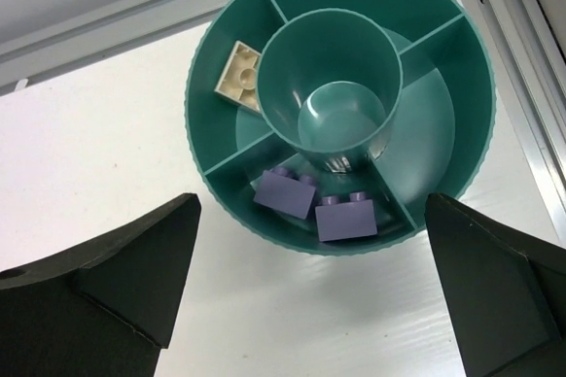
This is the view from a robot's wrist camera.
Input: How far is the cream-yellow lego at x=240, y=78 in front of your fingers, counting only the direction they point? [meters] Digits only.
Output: 0.093
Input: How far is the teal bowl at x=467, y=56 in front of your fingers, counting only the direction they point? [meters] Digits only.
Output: 0.081
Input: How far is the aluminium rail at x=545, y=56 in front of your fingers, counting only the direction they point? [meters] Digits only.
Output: 0.169
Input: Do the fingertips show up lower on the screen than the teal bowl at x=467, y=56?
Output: yes
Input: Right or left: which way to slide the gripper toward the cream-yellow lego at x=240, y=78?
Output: left
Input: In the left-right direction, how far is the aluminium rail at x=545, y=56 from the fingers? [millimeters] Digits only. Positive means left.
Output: -184
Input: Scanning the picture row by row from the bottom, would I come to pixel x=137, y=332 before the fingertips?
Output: yes
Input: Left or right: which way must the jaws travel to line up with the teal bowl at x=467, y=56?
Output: right
